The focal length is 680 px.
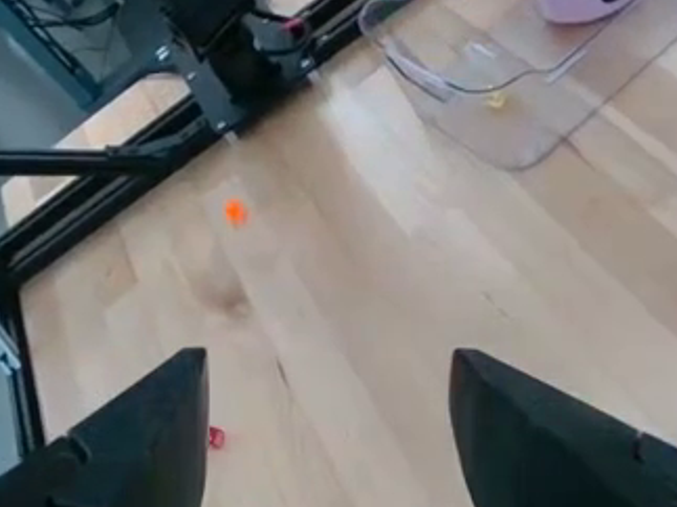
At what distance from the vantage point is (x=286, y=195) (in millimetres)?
641

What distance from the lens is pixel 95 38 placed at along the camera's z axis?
7.461 feet

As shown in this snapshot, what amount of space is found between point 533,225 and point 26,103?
2391mm

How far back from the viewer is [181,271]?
64.4 cm

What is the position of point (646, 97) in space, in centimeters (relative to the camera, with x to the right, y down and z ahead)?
(23.4, -12.0, 54.6)

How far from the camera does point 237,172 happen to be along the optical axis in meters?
0.684

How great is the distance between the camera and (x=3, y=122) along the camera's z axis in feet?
8.046

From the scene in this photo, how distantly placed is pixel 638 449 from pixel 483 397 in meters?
0.024

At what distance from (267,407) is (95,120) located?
480 mm

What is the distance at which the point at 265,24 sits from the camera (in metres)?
0.704

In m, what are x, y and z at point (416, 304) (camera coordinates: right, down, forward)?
(0.058, 0.039, 0.530)

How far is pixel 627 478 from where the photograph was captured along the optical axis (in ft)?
0.223

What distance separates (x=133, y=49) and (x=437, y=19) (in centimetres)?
168.9

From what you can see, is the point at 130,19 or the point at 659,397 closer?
the point at 659,397

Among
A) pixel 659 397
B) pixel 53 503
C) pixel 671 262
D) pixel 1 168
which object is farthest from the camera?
pixel 1 168

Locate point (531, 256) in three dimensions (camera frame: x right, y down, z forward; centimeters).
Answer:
(14.0, 0.2, 51.5)

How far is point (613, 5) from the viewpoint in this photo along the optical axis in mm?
593

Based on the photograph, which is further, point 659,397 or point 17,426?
point 17,426

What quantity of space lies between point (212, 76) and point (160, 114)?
0.279ft

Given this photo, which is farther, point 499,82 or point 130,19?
point 130,19

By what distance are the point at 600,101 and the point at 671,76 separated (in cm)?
5.2

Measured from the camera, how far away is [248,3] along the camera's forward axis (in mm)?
646

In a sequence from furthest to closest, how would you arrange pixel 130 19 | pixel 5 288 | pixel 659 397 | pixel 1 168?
1. pixel 130 19
2. pixel 5 288
3. pixel 1 168
4. pixel 659 397
